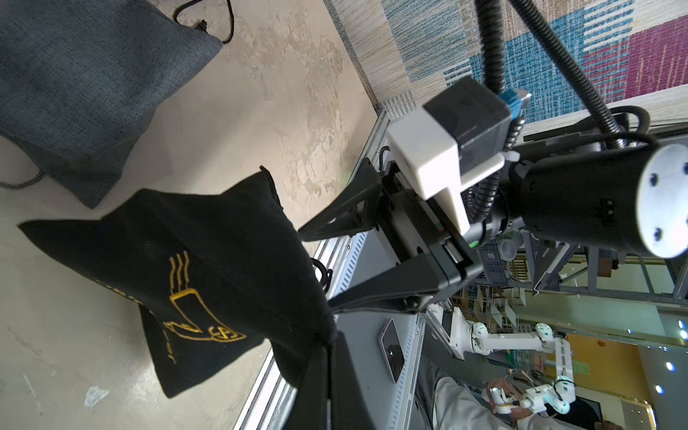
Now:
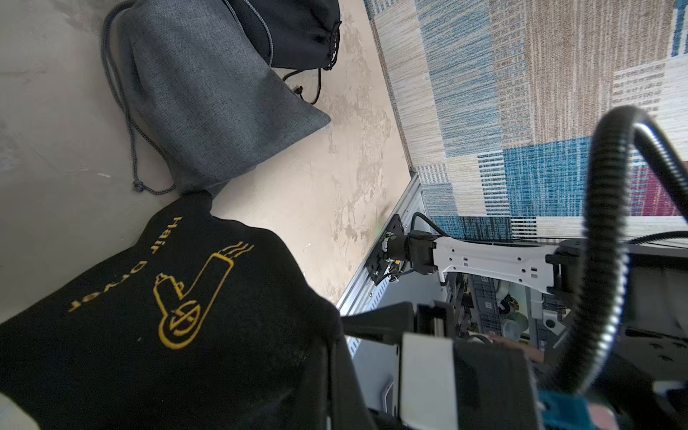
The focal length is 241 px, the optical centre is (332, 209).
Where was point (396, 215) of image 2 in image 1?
[365, 159]
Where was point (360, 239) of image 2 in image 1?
[326, 193]
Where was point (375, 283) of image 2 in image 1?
[351, 236]
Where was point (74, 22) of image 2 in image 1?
out of view
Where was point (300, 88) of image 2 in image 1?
[203, 23]
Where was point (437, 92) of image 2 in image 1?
[387, 4]
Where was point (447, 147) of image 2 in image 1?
[409, 70]
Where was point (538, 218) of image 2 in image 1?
hidden
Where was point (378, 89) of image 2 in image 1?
[317, 14]
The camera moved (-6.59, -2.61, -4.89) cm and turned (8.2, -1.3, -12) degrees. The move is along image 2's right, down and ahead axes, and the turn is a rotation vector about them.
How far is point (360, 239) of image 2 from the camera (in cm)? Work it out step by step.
Same point in image 1: (326, 193)
Lens distortion: small
Without the rotation = (326, 193) rotated by (-8.2, 1.3, 12) degrees = (331, 227)
Disparity in x = 331 - 360 = -29 px
Pixels from centre = 331 - 332 = -1 px
Depth = (focal length * move right - pixels from centre * move ahead) / disparity = (241 * (-6.59) - (-1) * (-4.89)) / (-29) = (-1588.19 - 4.89) / (-29) = -1593.08 / (-29) = 54.9 cm
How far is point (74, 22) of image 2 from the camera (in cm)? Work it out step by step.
Same point in image 1: out of view, so can't triangulate
Depth by eye: about 22.0 cm
